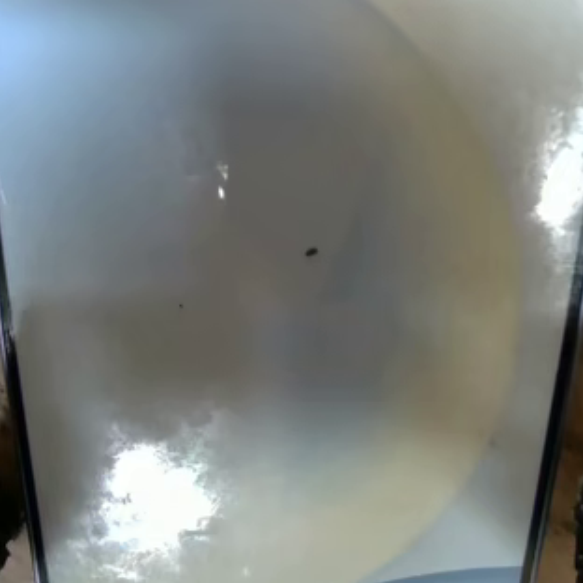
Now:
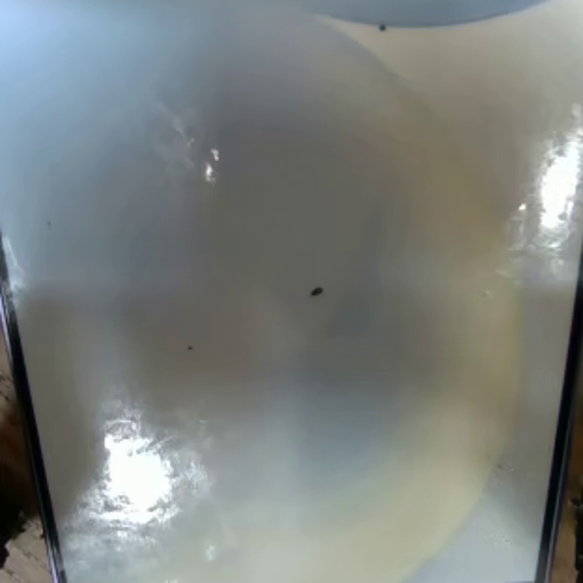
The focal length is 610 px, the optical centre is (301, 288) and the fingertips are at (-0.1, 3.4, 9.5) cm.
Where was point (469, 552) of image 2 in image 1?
[458, 533]
